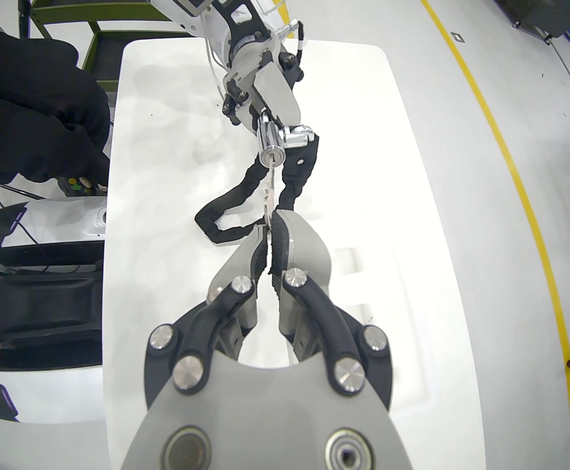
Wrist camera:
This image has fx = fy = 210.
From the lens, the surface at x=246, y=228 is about 34.3 centimetres away.
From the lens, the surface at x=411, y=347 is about 32.2 centimetres away.
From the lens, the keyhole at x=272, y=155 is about 16.0 centimetres away.
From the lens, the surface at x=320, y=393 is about 5.4 centimetres away.
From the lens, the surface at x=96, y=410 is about 47.2 centimetres away.
